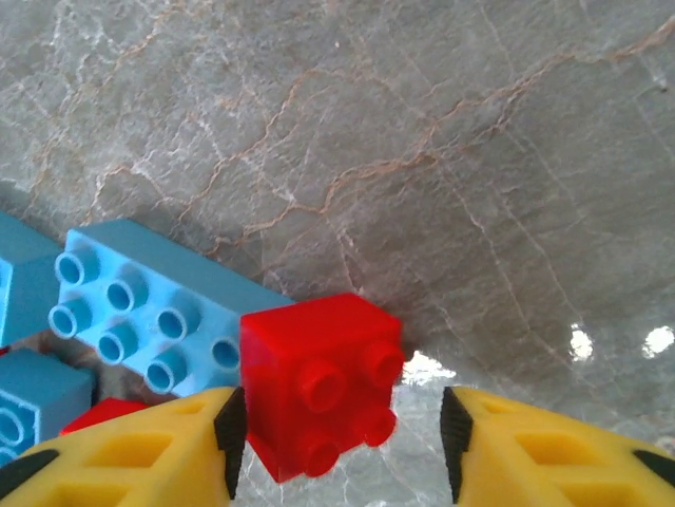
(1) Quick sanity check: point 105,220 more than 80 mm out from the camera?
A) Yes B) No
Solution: A
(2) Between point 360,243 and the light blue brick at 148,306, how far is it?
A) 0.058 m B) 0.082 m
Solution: A
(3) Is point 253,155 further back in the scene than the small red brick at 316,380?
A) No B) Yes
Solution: B
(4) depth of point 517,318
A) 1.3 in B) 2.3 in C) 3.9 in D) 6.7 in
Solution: C
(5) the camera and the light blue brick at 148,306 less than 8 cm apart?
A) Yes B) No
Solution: B
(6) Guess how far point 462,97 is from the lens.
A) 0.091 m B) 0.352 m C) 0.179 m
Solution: A
